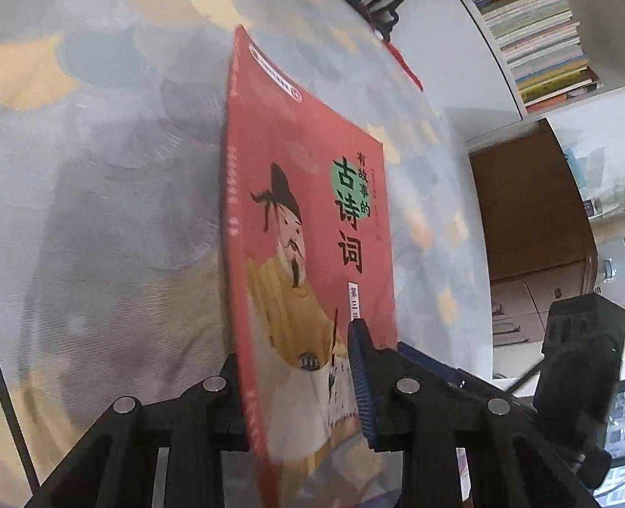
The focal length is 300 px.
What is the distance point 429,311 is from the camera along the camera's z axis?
0.26 metres

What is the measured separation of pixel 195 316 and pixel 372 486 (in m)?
0.17

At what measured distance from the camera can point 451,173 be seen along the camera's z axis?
43.0 cm

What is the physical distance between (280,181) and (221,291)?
63 millimetres

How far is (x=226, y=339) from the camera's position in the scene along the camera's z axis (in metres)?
0.12

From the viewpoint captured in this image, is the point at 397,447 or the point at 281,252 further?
the point at 281,252

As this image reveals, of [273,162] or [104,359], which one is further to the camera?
[273,162]

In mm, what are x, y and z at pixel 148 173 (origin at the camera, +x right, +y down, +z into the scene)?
(-68, -33, 110)

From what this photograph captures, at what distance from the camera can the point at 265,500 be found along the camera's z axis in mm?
107

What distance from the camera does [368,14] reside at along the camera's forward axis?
0.39 m

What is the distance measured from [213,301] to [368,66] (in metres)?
0.33

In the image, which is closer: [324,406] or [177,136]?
[177,136]

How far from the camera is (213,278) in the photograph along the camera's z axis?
0.12 meters

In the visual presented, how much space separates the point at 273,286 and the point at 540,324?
3.760 ft

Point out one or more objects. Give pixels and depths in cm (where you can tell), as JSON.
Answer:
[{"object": "wooden cabinet", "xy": [532, 217], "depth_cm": 51.4}, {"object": "full bookshelf", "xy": [541, 15]}, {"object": "red book", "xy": [305, 197], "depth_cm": 16.5}]

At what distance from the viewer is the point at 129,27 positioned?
0.346ft

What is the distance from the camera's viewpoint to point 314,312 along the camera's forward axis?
15.0 centimetres

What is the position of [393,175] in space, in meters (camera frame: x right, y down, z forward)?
(0.075, -0.073, 0.267)
